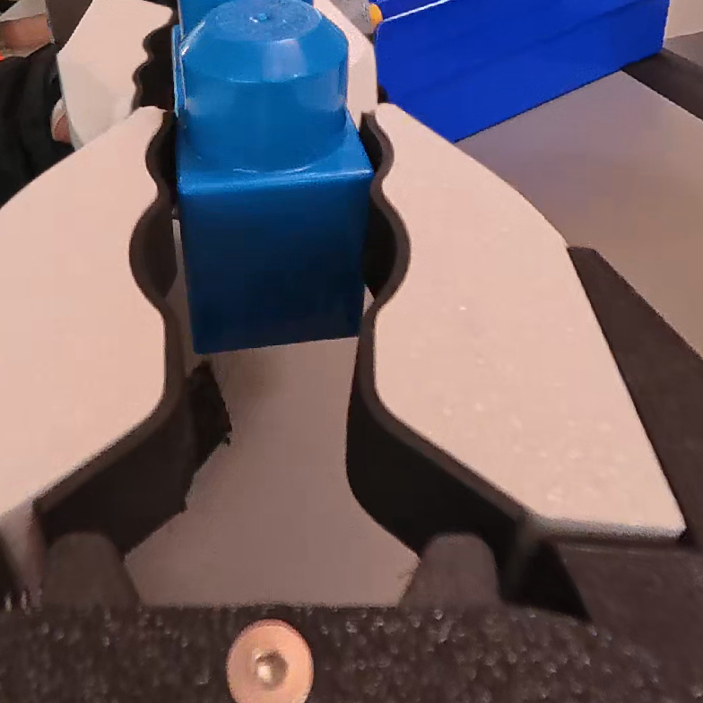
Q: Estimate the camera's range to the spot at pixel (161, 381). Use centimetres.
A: Looks like 7.6 centimetres.
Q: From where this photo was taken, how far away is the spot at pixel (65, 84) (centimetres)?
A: 16.6 centimetres, roughly.
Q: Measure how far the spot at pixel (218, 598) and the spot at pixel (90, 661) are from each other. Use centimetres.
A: 20.5 centimetres or so.
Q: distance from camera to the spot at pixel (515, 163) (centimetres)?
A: 44.4 centimetres, roughly.
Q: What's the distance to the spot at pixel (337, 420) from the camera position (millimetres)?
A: Estimated at 303 millimetres.
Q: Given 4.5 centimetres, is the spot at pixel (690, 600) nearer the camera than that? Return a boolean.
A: false
